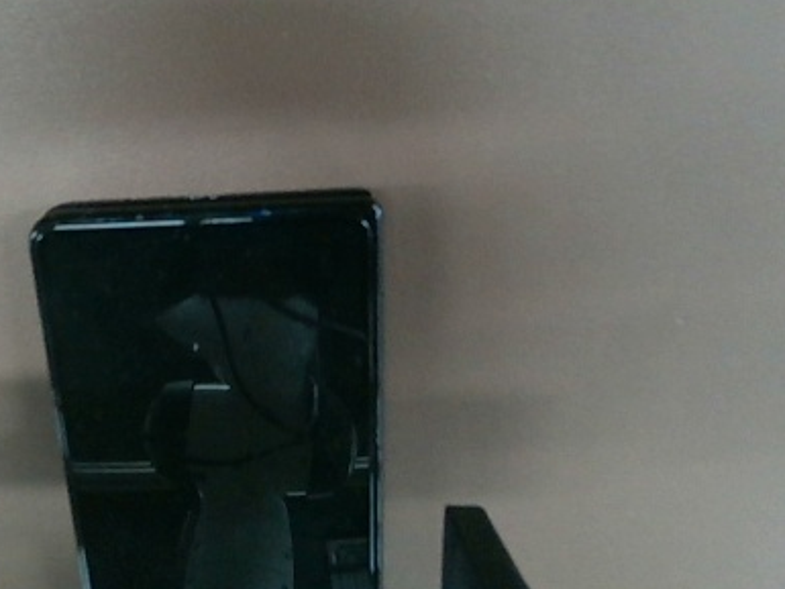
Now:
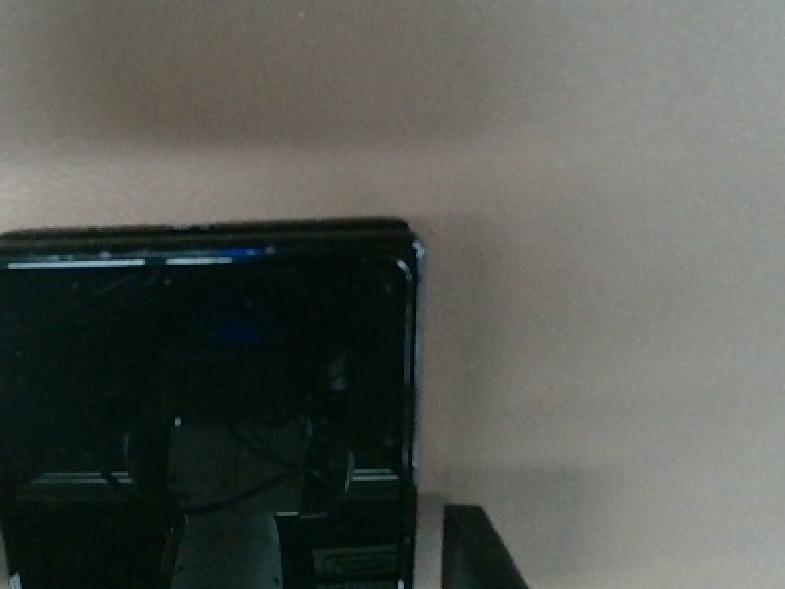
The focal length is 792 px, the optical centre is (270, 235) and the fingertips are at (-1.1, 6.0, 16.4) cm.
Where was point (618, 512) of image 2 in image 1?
[550, 437]
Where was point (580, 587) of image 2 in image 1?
[520, 505]
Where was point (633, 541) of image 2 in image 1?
[563, 462]
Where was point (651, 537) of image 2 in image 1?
[577, 459]
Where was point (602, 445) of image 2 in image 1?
[535, 374]
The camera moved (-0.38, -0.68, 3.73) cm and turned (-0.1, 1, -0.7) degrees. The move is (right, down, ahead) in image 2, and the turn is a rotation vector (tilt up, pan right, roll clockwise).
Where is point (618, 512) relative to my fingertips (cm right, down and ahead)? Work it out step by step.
In image 1: (550, 437)
Lens distortion: small
With the camera's turn undone = (550, 437) rotated by (0.1, -1, 0.7) degrees = (532, 438)
Parallax in x = 532 - 618 = -86 px
Pixels from centre = 532 - 270 = 262 px
Depth = (focal length * move right - pixels from centre * move ahead) / parallax = (792 * (-0.38) - 262 * 3.73) / (-86) = (-300.96 - 977.26) / (-86) = -1278.22 / (-86) = 14.9 cm
Right of the camera = (x - centre x) * depth / focal length = (618 - 270) * 14.9 / 792 = 6.5 cm
Down from the camera = (y - centre y) * depth / focal length = (512 - 235) * 14.9 / 792 = 5.2 cm
From the fingertips = (right, down, depth) - fingertips = (6.5, 5.2, 14.9) - (-1.1, 6.0, 16.4) = (7.6, -0.8, -1.5) cm
Between the fingers? no
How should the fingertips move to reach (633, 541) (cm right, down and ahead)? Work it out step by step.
In image 1: (563, 462)
Lens distortion: small
With the camera's turn undone = (563, 462) rotated by (0.1, -1, 0.7) degrees = (544, 463)
Parallax in x = 544 - 633 = -89 px
Pixels from centre = 544 - 270 = 274 px
Depth = (focal length * move right - pixels from centre * move ahead) / parallax = (792 * (-0.38) - 274 * 3.73) / (-89) = (-300.96 - 1022.02) / (-89) = -1322.98 / (-89) = 14.9 cm
Right of the camera = (x - centre x) * depth / focal length = (633 - 270) * 14.9 / 792 = 6.8 cm
Down from the camera = (y - centre y) * depth / focal length = (541 - 235) * 14.9 / 792 = 5.8 cm
From the fingertips = (right, down, depth) - fingertips = (6.8, 5.8, 14.9) - (-1.1, 6.0, 16.4) = (7.9, -0.2, -1.5) cm
Between the fingers? no
